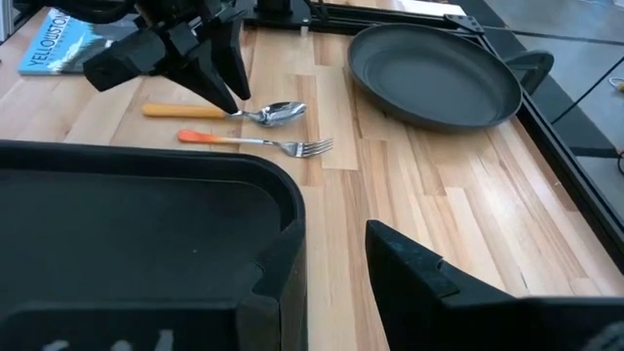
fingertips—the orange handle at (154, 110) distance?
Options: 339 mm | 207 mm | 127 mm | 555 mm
339 mm
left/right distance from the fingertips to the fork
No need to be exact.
19 mm to the left
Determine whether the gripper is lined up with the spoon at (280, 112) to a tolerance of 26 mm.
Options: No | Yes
No
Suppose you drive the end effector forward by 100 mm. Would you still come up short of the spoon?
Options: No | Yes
Yes
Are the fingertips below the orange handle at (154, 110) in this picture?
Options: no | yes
yes
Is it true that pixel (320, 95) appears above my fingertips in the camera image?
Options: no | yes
yes
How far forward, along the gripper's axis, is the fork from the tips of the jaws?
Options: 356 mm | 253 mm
253 mm
